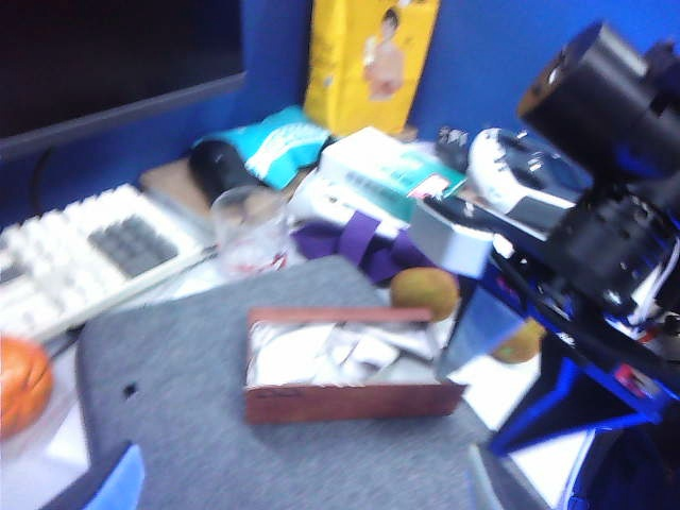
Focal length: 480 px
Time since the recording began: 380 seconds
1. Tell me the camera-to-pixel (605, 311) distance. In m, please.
0.248 m
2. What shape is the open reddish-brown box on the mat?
It is a long rectangle.
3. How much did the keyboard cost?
The photo doesn't show what the keyboard cost, so I can't tell.
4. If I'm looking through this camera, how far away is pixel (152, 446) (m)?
0.343 m
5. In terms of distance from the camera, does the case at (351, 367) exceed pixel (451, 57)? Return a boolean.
false
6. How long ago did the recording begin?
380 seconds ago
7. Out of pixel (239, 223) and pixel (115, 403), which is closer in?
pixel (115, 403)
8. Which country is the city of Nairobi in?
Nairobi is in Kenya.
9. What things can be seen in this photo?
There is a keyboard, part of a dark screen, a clear cup, an open box, a grey mat, an orange round object, a yellow bag and a black robot arm, among other things.
